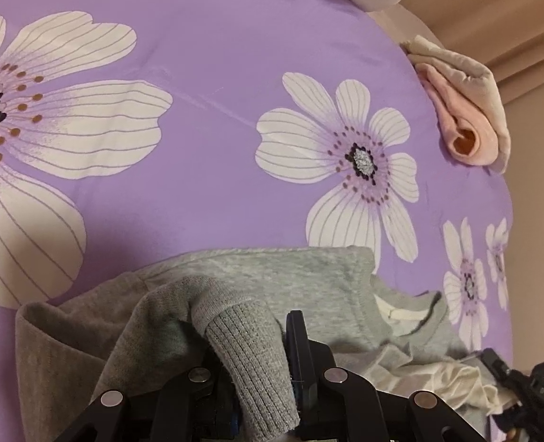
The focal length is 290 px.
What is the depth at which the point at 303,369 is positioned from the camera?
81 millimetres

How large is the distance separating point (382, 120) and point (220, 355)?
0.35 metres

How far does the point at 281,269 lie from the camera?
17.1 centimetres

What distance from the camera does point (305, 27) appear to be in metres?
0.29

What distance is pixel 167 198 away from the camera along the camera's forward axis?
15.0 cm

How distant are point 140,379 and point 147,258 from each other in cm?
6.2

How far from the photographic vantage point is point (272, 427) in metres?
0.06

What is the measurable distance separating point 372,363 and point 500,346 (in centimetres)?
53.3

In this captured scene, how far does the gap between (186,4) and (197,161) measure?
0.18 m

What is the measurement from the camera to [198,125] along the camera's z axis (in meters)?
0.18

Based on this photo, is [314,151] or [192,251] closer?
[192,251]

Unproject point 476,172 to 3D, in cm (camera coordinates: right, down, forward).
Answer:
(41.2, -10.8, 48.4)

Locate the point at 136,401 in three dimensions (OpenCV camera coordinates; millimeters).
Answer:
(-40, 51, 66)

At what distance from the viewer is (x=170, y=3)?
20.3 centimetres

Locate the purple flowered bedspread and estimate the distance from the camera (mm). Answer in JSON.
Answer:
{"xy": [200, 62], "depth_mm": 203}

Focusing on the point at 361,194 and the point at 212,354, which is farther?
the point at 361,194

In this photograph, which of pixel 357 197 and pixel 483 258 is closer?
pixel 357 197

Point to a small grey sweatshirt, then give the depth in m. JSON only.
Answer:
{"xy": [290, 271], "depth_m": 0.176}

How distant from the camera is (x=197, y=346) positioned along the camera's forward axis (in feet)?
0.33
